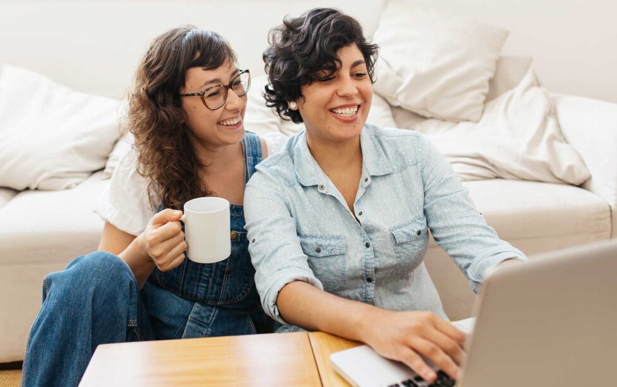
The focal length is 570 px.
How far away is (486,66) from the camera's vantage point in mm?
2439

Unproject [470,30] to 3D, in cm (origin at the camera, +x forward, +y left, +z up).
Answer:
(247, -69, 70)

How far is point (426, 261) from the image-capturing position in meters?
1.88

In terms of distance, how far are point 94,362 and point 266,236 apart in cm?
39

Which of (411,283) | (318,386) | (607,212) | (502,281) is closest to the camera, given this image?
(502,281)

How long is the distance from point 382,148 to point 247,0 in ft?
5.21

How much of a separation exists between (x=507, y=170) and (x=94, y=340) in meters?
1.53

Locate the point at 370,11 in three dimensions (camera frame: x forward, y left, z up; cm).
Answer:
(270, -29, 85)

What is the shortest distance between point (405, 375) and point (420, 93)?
5.81 feet

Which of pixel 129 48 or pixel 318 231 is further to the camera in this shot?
pixel 129 48

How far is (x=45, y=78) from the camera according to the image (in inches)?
95.4

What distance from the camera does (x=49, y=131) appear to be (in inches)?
86.4

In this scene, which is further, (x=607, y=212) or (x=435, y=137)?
(x=435, y=137)

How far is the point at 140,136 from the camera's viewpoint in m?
1.36

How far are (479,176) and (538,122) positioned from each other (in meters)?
0.35

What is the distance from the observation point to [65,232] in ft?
5.72

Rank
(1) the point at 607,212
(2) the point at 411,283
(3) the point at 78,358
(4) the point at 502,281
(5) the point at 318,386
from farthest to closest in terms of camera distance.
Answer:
1. (1) the point at 607,212
2. (2) the point at 411,283
3. (3) the point at 78,358
4. (5) the point at 318,386
5. (4) the point at 502,281

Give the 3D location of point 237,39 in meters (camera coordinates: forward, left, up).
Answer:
(2.67, 0.33, 0.71)

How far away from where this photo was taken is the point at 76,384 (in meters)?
1.07

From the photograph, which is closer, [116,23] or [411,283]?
[411,283]

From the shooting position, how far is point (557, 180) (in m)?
2.05

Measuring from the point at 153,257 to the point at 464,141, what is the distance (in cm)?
143

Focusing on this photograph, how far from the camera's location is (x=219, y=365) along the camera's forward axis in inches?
33.4
